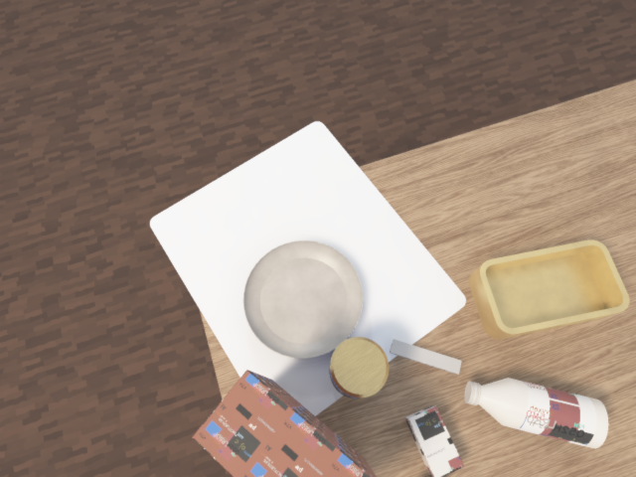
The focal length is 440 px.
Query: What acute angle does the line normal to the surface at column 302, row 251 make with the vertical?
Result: 31°.
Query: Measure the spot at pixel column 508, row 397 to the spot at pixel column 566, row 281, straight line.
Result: 223 mm.
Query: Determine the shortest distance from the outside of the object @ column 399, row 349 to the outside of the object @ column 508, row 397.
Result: 19 mm.
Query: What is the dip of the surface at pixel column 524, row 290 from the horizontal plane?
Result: 0°.
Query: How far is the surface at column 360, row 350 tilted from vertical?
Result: 90°.
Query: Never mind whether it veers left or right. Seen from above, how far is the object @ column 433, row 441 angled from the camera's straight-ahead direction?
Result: 19°.
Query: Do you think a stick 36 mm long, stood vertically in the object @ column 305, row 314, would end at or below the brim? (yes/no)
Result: No.
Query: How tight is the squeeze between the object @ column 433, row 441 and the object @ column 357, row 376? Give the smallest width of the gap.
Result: 57 mm.
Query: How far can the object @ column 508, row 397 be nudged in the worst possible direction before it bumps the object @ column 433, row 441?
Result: 41 mm.
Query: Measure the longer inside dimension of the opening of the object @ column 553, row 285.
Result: 182 mm.
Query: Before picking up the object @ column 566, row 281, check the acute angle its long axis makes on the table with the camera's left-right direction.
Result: 11°.
